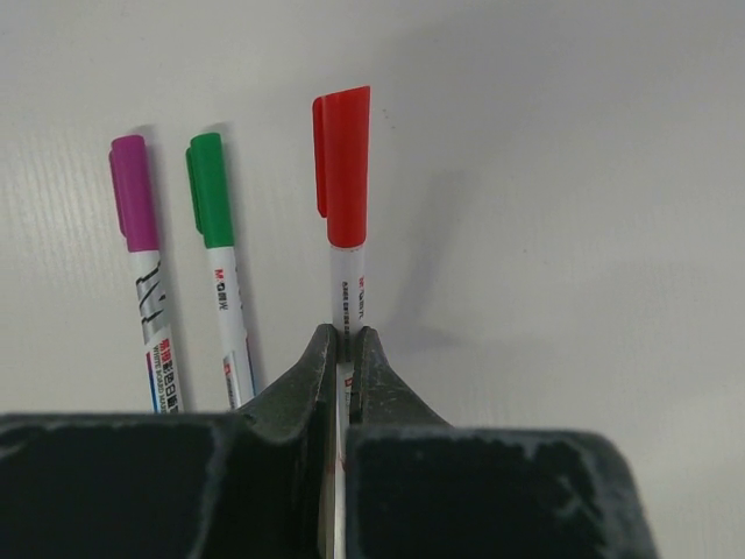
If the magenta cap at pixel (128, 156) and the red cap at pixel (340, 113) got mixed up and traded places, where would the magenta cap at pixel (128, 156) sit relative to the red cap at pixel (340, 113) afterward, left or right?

right

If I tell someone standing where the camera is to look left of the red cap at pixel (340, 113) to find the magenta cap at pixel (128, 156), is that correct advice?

yes

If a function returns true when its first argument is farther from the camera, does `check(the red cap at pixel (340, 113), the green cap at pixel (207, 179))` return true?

no

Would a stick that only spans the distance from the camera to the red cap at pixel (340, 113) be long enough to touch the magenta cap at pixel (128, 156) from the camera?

no

